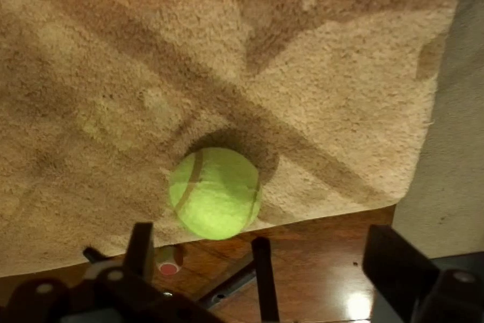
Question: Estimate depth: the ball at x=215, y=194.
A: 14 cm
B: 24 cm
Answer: B

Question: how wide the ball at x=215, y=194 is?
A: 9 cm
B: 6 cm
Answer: B

